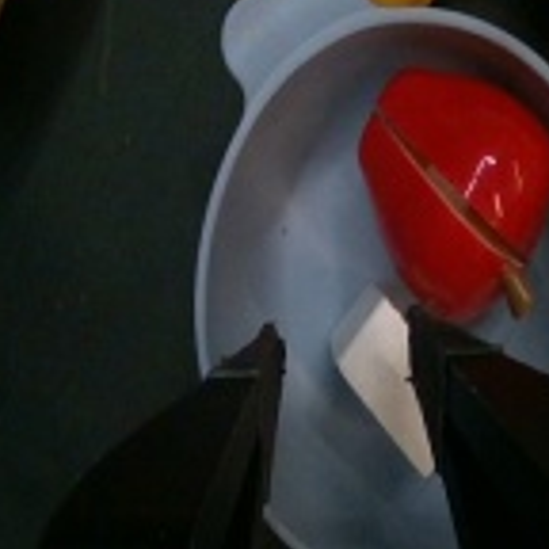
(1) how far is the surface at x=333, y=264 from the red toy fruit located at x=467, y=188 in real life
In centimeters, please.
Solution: roughly 5.7 centimetres
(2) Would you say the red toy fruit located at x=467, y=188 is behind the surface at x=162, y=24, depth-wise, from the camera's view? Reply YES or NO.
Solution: NO
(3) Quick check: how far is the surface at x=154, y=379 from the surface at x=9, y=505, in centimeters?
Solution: roughly 6.4 centimetres
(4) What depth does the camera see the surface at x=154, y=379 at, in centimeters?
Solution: roughly 21.5 centimetres
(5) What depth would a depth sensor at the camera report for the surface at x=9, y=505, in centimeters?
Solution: roughly 22.4 centimetres
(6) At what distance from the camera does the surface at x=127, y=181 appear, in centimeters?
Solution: roughly 21.1 centimetres
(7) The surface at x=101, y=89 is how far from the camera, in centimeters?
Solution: roughly 20.9 centimetres
